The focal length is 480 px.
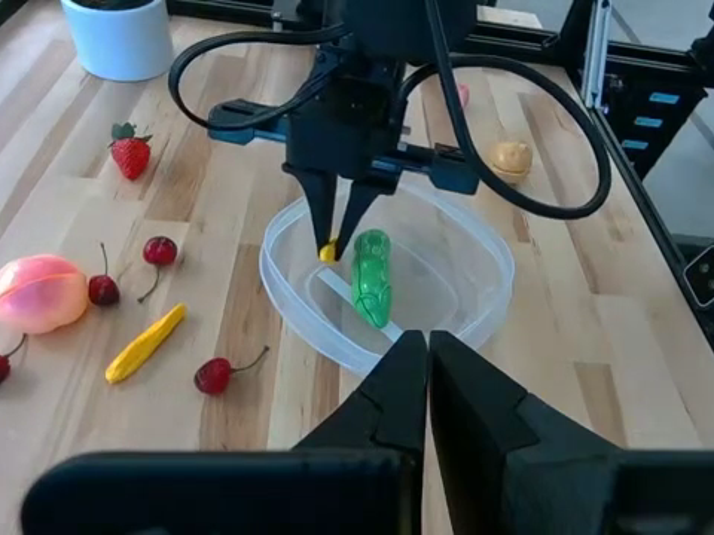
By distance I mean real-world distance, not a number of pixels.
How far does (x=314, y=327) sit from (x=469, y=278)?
144mm

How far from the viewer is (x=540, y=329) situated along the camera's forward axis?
1.269 feet

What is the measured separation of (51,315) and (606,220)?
0.49 meters

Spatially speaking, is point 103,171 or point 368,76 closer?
point 368,76

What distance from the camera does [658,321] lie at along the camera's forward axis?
0.40 meters

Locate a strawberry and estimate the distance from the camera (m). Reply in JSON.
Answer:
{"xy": [130, 153], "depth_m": 0.438}

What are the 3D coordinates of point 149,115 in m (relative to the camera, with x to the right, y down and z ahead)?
(-0.214, -0.158, 0.514)

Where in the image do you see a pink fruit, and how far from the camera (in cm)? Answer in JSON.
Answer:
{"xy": [37, 287], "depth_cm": 32.1}

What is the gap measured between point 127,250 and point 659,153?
816 millimetres

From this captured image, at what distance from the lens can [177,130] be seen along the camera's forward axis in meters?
0.50

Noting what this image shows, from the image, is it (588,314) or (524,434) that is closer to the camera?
(524,434)

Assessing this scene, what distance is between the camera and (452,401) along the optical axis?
3.06 inches

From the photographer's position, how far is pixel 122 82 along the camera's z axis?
0.55 m

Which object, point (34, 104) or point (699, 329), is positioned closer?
point (699, 329)

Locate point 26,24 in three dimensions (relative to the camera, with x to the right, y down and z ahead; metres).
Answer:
(-0.393, -0.290, 0.601)

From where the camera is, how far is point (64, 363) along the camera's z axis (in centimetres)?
33.3

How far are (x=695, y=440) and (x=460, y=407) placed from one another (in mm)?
365

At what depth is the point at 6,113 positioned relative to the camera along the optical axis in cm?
49.2

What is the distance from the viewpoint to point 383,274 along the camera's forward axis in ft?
1.21
